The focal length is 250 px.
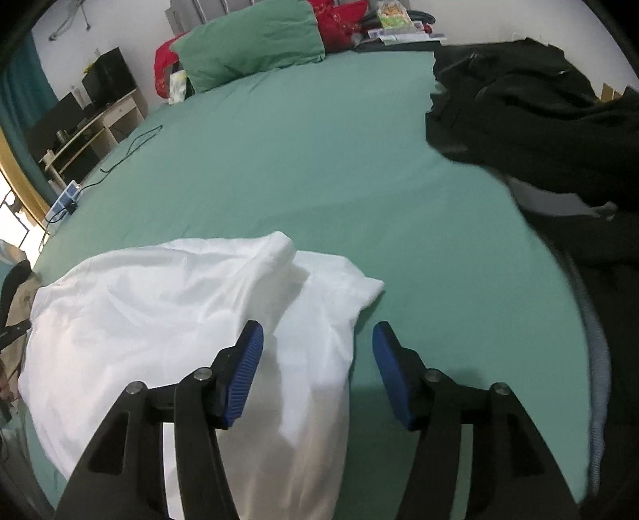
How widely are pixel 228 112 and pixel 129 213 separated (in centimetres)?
31.2

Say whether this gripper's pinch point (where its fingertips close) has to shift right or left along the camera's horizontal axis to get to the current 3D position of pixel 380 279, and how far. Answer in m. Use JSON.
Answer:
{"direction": "right", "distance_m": 0.035}

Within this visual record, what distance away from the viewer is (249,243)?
179mm

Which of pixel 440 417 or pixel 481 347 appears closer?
pixel 440 417

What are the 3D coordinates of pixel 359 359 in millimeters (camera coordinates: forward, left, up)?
(118, -20, -47)

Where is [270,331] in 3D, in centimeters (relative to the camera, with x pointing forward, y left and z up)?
(13.5, 2.8, -3.7)

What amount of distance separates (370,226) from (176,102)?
1.31 m

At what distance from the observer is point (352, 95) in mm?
333

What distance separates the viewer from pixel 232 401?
70mm

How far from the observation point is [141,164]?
41.1cm

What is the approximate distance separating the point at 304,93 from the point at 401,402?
497 millimetres

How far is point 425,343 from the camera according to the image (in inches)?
4.53

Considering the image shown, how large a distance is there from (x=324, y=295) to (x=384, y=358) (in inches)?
2.20

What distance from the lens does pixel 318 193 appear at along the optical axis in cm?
19.8

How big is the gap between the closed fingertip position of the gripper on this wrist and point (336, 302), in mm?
20

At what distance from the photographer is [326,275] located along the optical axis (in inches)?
5.78

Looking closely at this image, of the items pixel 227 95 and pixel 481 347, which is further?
pixel 227 95

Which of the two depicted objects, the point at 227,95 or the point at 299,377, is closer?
the point at 299,377

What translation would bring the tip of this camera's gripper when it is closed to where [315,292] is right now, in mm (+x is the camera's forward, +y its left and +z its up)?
(13, 3, 21)

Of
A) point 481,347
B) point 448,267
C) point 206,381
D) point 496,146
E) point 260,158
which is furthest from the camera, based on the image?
point 260,158

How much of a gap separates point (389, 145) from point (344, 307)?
17.7cm

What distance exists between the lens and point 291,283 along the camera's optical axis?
149 mm

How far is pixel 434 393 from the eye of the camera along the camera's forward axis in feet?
0.21

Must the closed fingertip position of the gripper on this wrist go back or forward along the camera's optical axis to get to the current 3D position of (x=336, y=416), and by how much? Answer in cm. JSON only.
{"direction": "back", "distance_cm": 2.8}

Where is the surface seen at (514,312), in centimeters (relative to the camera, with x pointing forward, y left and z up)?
(10.8, -11.3, -2.7)

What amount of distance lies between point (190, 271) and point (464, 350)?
0.644 feet

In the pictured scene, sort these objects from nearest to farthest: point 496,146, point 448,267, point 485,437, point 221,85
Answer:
point 485,437 → point 448,267 → point 496,146 → point 221,85
